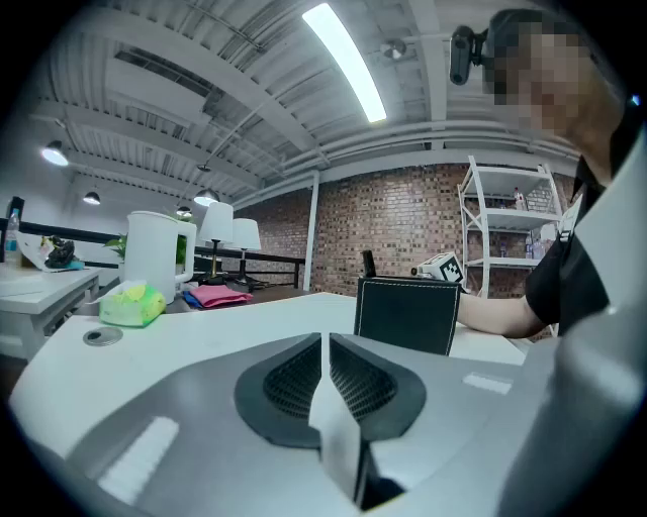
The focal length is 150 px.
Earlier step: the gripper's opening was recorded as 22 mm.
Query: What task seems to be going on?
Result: Handling items on a table
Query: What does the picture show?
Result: A gripper's view of a white table with a kettle, a tissue pack, folded cloths and a black box, with a person at the right and a brick wall behind.
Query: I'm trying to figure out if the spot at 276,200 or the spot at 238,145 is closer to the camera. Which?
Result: It's the spot at 238,145.
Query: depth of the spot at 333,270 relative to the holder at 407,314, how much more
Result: 2.28 m more distance.
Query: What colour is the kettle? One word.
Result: White
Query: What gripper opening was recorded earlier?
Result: 22 mm
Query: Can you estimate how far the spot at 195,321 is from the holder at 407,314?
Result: Estimated: 0.35 m.
